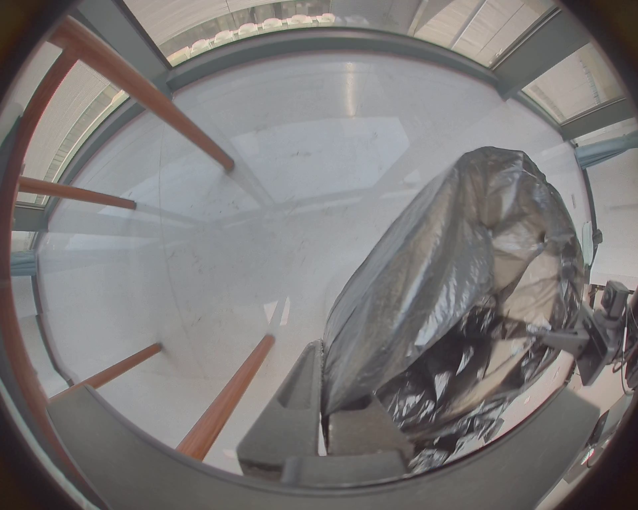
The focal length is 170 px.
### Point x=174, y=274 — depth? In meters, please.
Point x=174, y=274 sits about 0.337 m away.

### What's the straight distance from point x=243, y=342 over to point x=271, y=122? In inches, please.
Roughly 20.2 in in a straight line.

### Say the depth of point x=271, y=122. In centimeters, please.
That's 33.3 cm.

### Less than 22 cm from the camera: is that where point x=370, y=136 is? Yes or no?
No.

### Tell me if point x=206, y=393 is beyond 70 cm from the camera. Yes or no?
No.

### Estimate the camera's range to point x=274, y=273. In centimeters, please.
34.5 cm.

